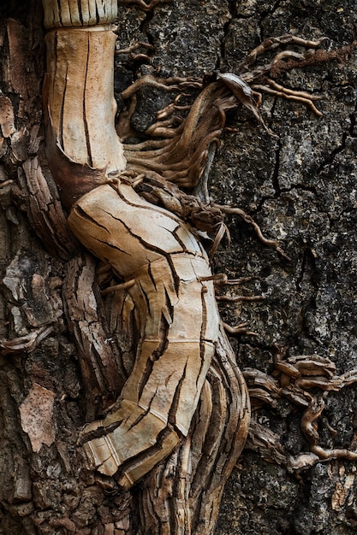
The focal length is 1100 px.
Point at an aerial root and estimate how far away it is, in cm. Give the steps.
Pixel: (253, 226)
Edges: (212, 202), (290, 258)
Span in the image = √((290 - 212)² + (258 - 202)²) = 96 px
Actual span ≈ 4.5 cm
Depth = focal length · actual span / span in the image = 1100 · 4.5 / 96 = 51.6 cm
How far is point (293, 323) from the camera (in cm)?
52.2
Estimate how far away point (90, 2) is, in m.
0.487
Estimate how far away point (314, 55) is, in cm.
51.8
